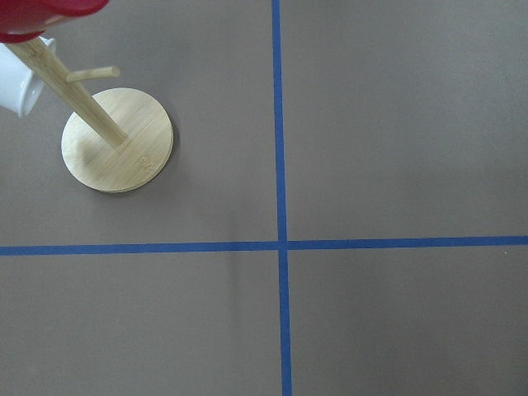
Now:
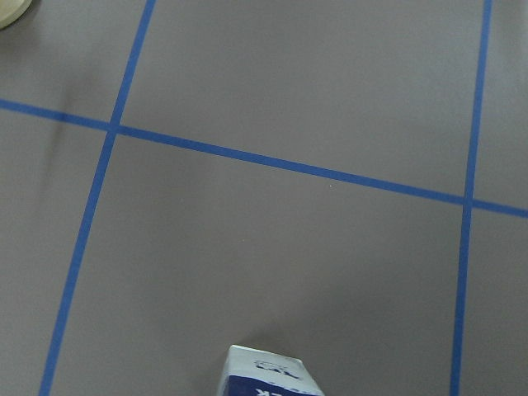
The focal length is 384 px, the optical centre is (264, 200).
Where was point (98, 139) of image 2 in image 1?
[272, 259]
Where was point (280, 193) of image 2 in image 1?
[459, 271]
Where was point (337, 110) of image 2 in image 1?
[488, 175]
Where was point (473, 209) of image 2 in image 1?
out of view
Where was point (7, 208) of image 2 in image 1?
[208, 349]
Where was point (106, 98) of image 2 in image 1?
[268, 218]
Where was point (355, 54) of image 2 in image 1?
[486, 115]
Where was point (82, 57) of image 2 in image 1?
[234, 184]
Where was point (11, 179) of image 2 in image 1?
[204, 319]
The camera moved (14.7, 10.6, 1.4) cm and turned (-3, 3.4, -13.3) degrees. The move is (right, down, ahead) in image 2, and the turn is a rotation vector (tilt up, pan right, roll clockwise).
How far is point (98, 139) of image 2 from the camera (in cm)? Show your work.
Match in image 1: (272, 259)
Lens distortion: small
Without the rotation = (272, 259) rotated by (3, -3.4, 13.3) degrees = (238, 236)
Parallax in x = 238 - 98 = 140 px
Pixels from centre = 238 - 264 = -26 px
Depth = (focal length · move right - pixels from centre · move ahead) / parallax = (384 · 14.7 - (-26) · 1.4) / 140 = (5644.8 - (-36.4)) / 140 = 5681.2 / 140 = 40.6 cm
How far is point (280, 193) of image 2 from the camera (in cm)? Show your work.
Match in image 1: (459, 271)
Lens distortion: small
Without the rotation = (459, 271) rotated by (3, -3.4, 13.3) degrees = (411, 288)
Parallax in x = 411 - 280 = 131 px
Pixels from centre = 411 - 264 = 147 px
Depth = (focal length · move right - pixels from centre · move ahead) / parallax = (384 · 14.7 - 147 · 1.4) / 131 = (5644.8 - 205.8) / 131 = 5439 / 131 = 41.5 cm
